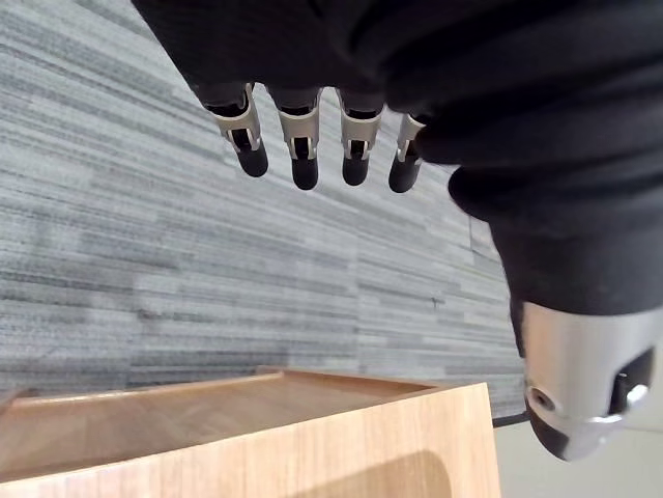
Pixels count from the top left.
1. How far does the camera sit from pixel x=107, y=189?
about 53.9 centimeters
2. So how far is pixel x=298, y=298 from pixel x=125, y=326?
about 34.1 centimeters
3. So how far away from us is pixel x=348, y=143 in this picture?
about 16.5 centimeters
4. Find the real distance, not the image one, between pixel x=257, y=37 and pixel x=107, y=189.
about 61.1 centimeters
